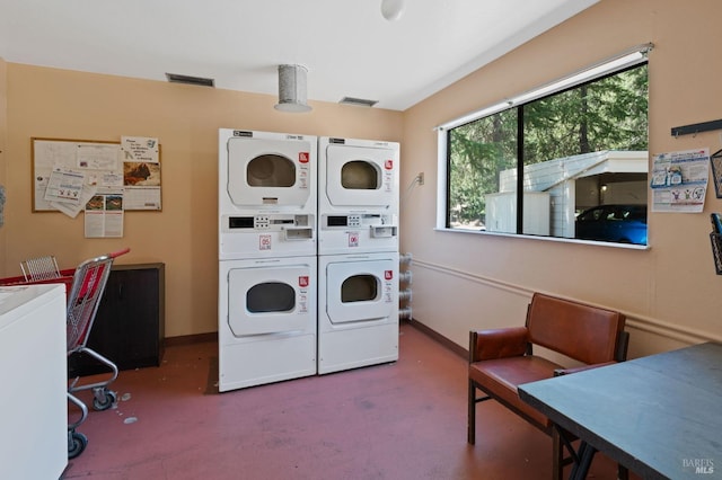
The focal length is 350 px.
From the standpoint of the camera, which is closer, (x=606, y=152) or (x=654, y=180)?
(x=654, y=180)

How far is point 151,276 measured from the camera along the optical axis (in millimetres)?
3070

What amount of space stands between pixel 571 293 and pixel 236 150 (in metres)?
2.55

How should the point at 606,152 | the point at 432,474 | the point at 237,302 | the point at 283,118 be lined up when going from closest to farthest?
the point at 432,474, the point at 606,152, the point at 237,302, the point at 283,118

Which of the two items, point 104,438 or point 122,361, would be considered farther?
point 122,361

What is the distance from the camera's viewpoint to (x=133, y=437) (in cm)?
214

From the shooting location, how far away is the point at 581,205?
2.35 meters

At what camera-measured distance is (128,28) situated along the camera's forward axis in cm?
246

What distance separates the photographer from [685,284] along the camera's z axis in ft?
5.69

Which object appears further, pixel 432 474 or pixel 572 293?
pixel 572 293

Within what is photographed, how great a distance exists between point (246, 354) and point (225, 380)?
0.78 feet

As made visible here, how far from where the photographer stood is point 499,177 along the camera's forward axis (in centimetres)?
307

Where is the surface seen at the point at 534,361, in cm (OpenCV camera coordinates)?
(106, 74, 214)

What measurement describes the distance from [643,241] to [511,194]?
3.50ft

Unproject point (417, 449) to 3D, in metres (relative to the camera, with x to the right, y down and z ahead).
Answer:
(0.33, 1.22, 2.04)

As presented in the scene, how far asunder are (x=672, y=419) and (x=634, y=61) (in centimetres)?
190

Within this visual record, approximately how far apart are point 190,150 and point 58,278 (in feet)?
5.59

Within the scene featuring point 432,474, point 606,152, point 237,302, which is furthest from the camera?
point 237,302

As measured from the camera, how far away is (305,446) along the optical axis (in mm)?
2066

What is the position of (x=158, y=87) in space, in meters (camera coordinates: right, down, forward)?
(-1.97, -1.49, 3.39)

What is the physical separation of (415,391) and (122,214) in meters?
3.11

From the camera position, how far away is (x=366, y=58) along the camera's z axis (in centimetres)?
290

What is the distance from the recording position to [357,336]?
3.06 metres
